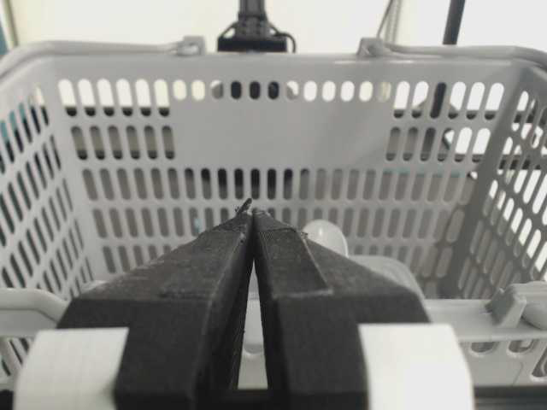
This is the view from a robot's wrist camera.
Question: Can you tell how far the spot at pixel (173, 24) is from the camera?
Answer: The camera is 1.045m from the spot at pixel (173, 24).

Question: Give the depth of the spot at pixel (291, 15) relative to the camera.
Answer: It's about 1.027m away.

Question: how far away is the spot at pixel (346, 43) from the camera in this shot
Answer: Its depth is about 1.054m.

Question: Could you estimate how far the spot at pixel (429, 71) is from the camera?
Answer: Its depth is about 0.405m.

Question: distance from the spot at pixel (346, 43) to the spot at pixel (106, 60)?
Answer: Roughly 0.742m.

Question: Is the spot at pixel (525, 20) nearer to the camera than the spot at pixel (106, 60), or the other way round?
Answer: The spot at pixel (106, 60) is closest.

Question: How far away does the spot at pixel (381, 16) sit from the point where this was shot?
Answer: Around 1.029m.

